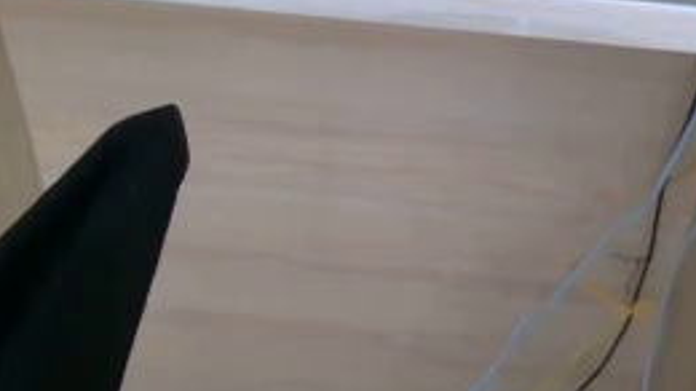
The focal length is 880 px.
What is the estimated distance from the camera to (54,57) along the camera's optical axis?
0.919 meters

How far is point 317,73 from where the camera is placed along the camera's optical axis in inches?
34.83

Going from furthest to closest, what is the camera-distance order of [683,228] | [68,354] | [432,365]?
1. [432,365]
2. [683,228]
3. [68,354]

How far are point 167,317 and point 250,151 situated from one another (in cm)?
31.1

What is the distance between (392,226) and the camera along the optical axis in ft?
3.275

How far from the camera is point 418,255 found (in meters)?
1.019

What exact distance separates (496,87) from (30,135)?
50.2 cm

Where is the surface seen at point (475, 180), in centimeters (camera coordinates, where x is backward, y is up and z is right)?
(-93.6, 1.4, 13.7)

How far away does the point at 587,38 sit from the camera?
29.9 cm

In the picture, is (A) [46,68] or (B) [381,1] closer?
(B) [381,1]

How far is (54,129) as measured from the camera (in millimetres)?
982

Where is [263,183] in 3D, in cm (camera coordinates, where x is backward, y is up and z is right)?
(-98.7, 1.1, -9.0)

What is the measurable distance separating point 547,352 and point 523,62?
410 millimetres

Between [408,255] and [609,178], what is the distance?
0.829 ft

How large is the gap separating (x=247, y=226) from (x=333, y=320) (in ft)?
0.574

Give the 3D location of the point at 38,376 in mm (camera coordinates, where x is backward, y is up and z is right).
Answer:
(-89, -17, -29)

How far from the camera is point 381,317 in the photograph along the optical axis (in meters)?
1.098

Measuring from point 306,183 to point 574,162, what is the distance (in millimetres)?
292

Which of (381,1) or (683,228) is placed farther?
(683,228)

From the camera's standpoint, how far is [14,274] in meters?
0.097

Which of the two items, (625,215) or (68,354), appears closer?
(68,354)

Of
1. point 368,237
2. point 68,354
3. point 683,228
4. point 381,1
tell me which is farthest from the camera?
point 368,237

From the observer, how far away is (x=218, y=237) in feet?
3.448
